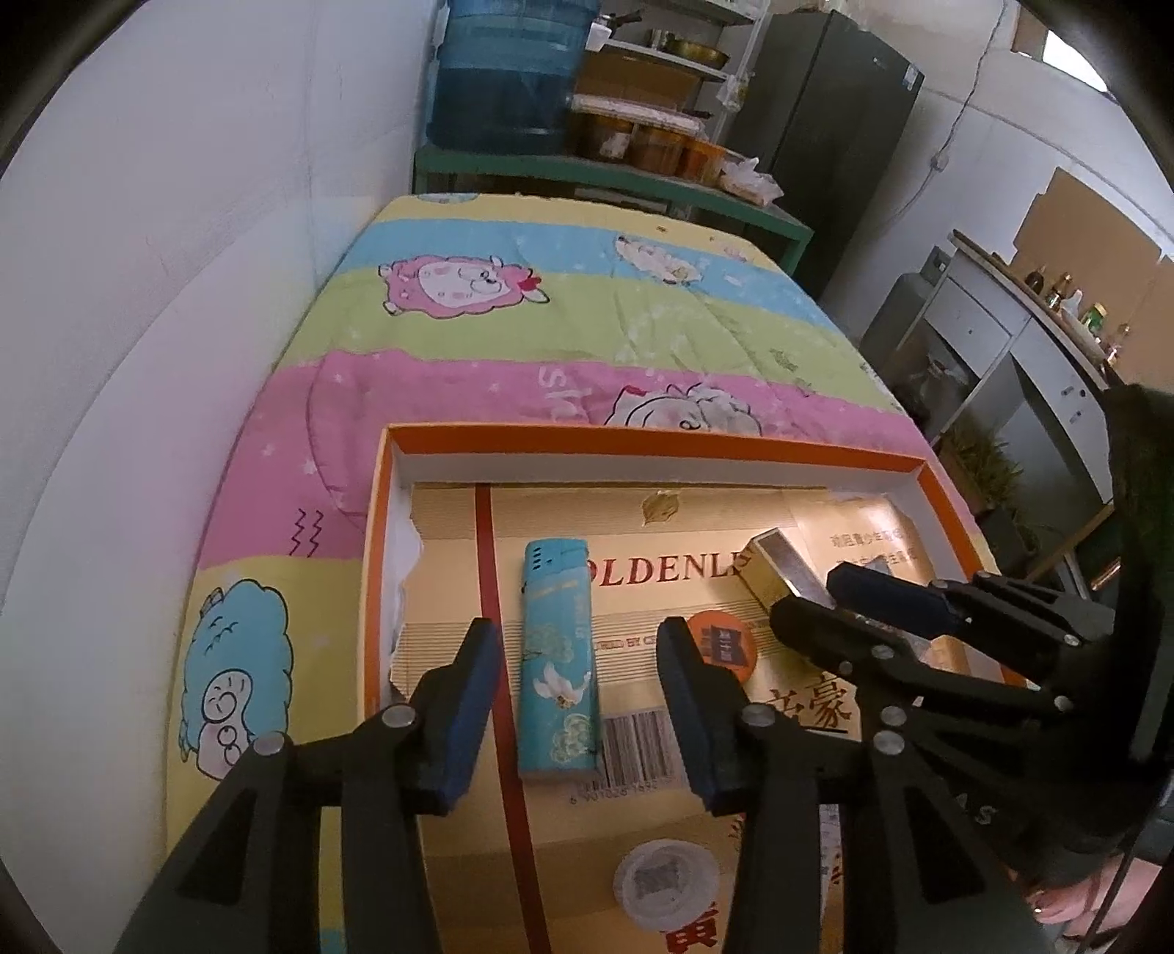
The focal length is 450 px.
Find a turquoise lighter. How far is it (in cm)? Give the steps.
Pixel: (556, 661)
Edge pixels: (522, 658), (594, 658)
Apparent span = 594 - 522 = 72 px
Actual span ≈ 2.1 cm
Depth = focal length × actual span / apparent span = 450 × 2.1 / 72 = 13.1 cm
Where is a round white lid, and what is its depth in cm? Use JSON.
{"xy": [665, 881], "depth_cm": 10.2}
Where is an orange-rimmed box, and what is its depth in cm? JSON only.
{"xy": [661, 441], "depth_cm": 17.8}
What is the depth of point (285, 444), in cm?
17.4
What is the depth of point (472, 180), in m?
0.66
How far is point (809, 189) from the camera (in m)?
1.36
